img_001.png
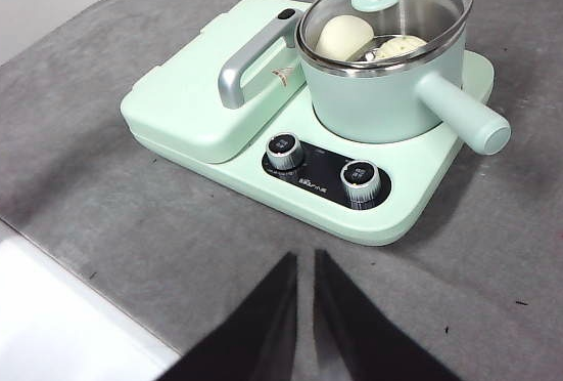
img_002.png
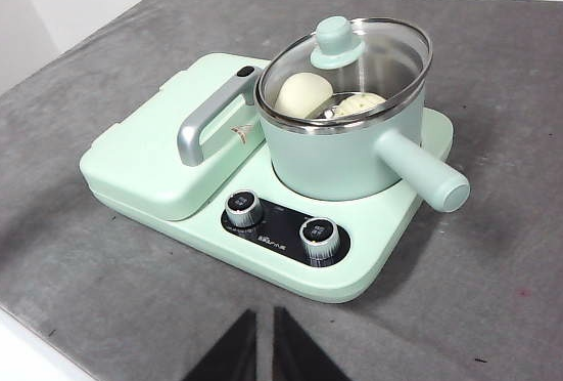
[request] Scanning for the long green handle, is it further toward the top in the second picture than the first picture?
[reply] No.
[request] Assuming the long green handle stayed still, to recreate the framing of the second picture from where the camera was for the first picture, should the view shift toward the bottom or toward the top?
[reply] Toward the top.
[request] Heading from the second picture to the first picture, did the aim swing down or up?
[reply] Down.
